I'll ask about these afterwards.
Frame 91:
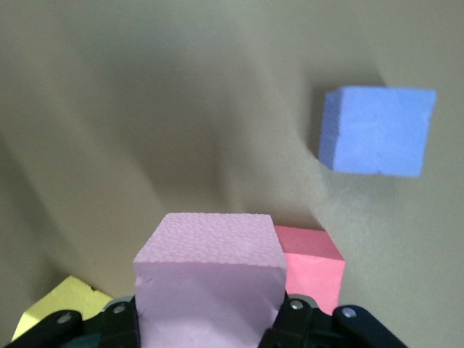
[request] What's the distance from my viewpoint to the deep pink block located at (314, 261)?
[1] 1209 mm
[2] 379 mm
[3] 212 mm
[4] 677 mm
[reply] [3] 212 mm
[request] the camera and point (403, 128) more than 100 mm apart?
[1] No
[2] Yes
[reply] [2] Yes
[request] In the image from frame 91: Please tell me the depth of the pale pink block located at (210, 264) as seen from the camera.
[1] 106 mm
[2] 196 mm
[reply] [1] 106 mm
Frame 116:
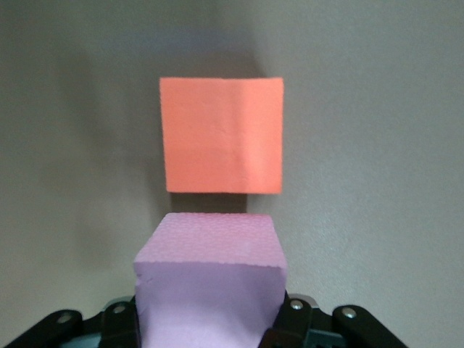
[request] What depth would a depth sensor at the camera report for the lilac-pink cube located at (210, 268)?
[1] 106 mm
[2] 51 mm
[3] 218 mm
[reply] [1] 106 mm
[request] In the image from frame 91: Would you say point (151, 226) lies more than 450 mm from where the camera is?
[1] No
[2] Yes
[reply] [1] No
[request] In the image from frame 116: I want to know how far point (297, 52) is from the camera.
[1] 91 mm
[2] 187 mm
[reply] [2] 187 mm
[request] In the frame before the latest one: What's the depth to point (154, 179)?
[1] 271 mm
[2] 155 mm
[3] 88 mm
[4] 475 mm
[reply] [1] 271 mm
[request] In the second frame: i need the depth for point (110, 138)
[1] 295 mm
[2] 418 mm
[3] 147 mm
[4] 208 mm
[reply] [4] 208 mm
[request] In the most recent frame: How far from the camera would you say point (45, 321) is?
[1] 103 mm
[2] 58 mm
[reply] [1] 103 mm
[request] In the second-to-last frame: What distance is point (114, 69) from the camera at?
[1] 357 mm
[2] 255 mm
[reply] [2] 255 mm
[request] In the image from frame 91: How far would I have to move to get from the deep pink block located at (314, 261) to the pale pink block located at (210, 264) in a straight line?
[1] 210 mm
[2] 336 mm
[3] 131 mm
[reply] [3] 131 mm
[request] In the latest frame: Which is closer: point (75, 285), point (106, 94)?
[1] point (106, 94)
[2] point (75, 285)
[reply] [1] point (106, 94)
